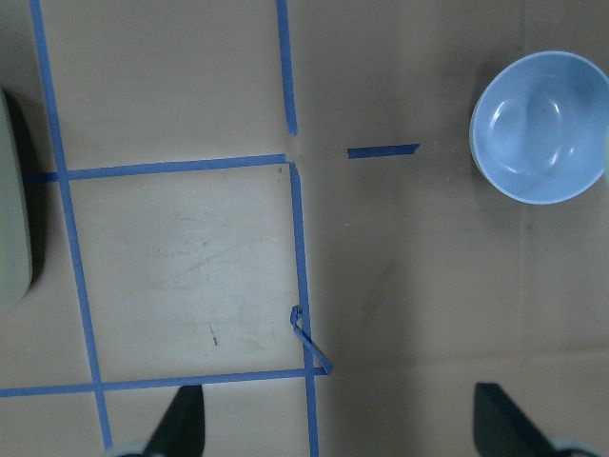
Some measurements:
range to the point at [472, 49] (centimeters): 44
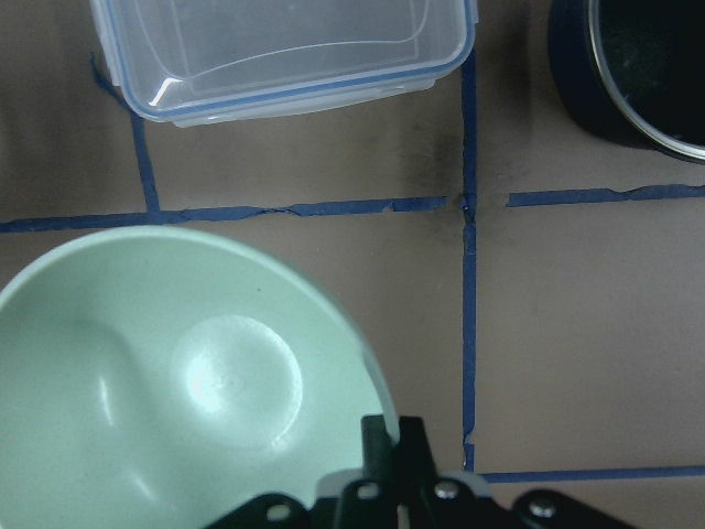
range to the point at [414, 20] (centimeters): 34
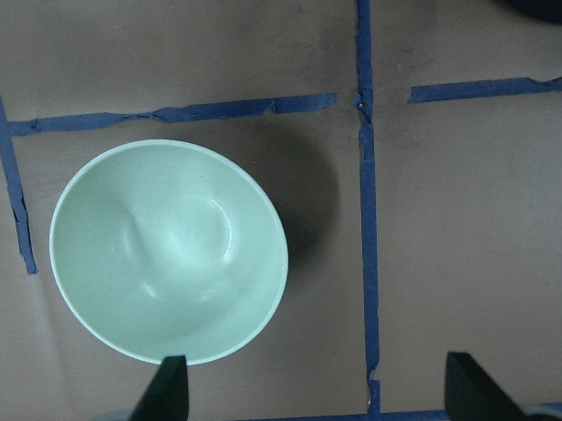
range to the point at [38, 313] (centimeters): 31
